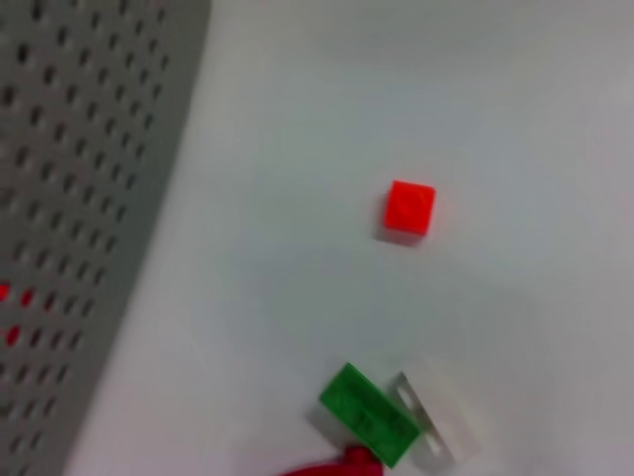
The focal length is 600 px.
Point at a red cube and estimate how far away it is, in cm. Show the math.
Pixel: (408, 207)
Endpoints: (405, 230), (413, 185)
Span in pixels = sqrt((413 - 405)**2 + (230 - 185)**2) = 46 px
True span ~ 1.6 cm
Distance from the camera = focal length * true span / span in pixels = 600 * 1.6 / 46 = 20.9 cm
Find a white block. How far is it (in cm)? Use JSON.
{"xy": [436, 421], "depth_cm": 19.0}
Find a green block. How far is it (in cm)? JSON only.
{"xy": [369, 415], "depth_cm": 19.6}
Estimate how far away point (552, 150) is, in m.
0.215
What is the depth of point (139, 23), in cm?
17.6
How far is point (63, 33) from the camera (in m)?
0.144
